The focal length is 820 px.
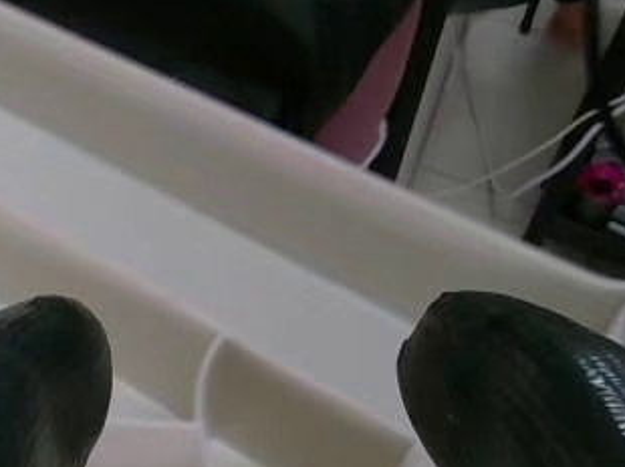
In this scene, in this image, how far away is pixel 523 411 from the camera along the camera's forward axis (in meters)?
0.08

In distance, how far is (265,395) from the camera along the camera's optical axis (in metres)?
0.14

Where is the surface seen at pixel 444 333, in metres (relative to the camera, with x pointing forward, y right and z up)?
(0.095, 0.015, -0.011)

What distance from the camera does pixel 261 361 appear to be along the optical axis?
0.13m

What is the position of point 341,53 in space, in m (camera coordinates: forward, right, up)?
(0.318, 0.010, 0.068)

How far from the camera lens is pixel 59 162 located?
0.641 feet

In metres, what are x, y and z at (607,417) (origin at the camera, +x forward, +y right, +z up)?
(0.070, 0.024, -0.015)

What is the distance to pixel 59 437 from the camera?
0.08 meters

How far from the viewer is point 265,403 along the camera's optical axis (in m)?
0.14

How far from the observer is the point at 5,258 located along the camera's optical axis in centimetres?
15.8

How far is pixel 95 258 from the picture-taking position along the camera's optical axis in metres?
0.15

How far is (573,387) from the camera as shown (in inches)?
2.90
